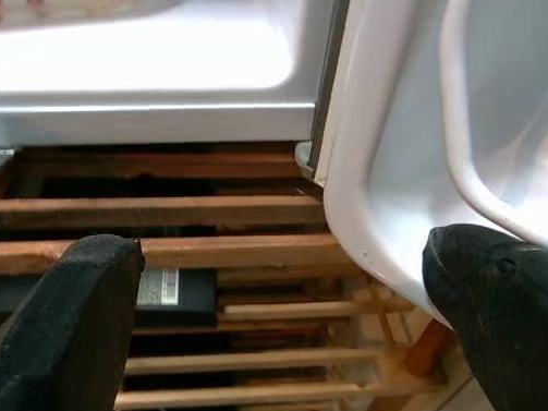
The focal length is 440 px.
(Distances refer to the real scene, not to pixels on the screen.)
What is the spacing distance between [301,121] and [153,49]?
0.300ft

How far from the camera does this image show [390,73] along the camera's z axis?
10.8 cm

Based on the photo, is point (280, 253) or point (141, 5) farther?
point (141, 5)

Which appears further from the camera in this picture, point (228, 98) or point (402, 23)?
point (228, 98)

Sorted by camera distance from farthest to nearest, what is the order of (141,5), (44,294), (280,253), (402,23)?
(141,5) → (280,253) → (402,23) → (44,294)

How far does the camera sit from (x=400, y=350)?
0.380m

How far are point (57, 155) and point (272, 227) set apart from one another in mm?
125

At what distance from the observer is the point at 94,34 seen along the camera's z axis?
24.5 centimetres

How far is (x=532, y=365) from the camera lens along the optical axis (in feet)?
0.225

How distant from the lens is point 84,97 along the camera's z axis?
0.209m

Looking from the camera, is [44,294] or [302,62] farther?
[302,62]

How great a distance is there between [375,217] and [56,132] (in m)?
0.169

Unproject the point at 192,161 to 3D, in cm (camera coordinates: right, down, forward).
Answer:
(-4.5, -2.4, 23.9)

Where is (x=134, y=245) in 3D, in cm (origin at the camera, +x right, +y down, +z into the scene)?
(-3.0, 0.9, 9.2)

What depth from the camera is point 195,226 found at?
21.6cm

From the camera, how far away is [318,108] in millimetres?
209

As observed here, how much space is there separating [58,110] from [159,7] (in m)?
0.110

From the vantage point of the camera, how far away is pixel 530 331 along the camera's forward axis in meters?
0.068

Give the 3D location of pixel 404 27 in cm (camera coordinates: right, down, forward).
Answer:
(3.0, -4.1, 10.2)

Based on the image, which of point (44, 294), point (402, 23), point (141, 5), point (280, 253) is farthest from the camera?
point (141, 5)

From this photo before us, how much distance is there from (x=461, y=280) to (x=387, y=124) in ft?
0.157

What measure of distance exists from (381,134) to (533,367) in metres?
0.068

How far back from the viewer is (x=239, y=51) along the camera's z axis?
0.782 feet
